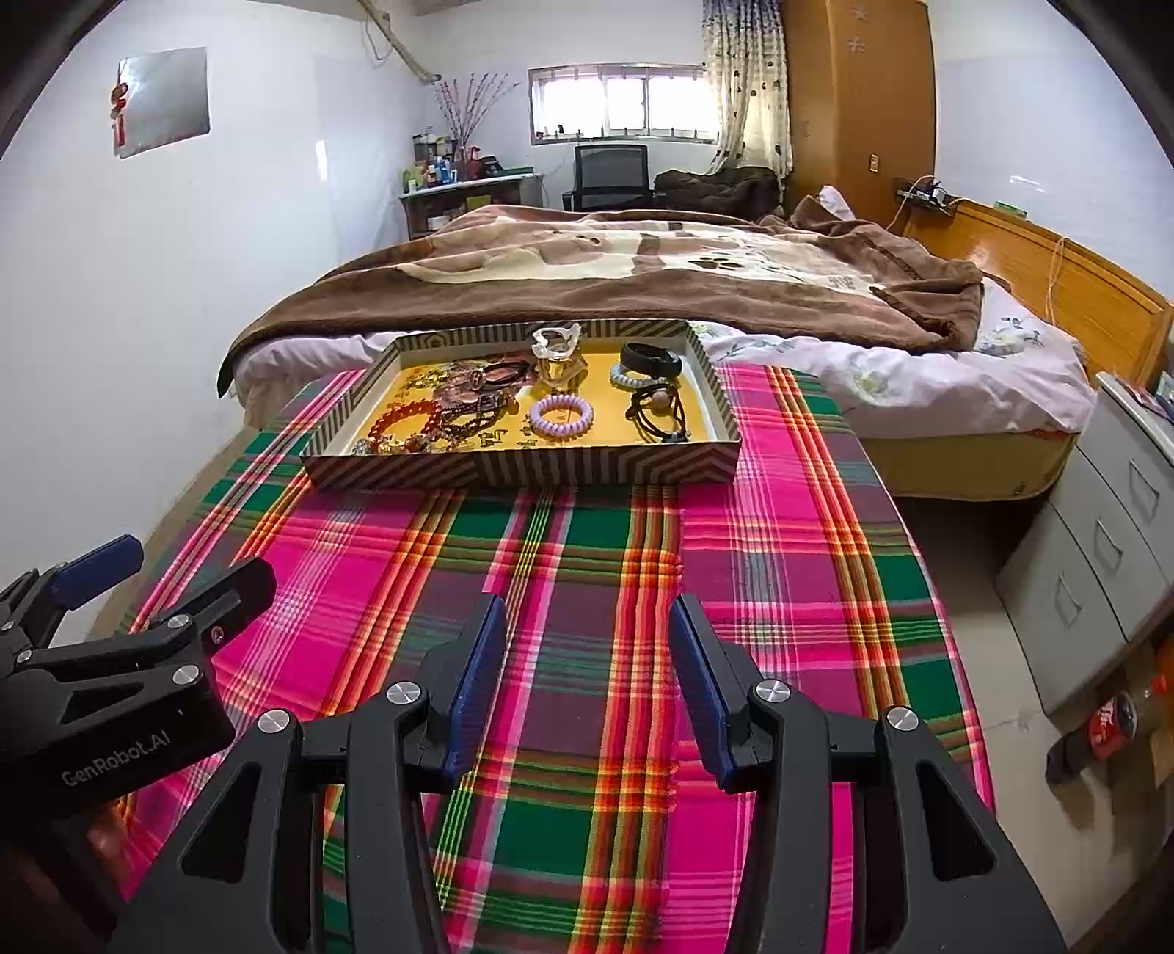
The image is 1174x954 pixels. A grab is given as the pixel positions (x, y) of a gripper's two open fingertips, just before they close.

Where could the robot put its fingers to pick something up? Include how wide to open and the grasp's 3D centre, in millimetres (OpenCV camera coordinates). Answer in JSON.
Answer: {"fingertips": [[515, 426], [605, 418]], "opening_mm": 74, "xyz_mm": [-19, -57, 363]}

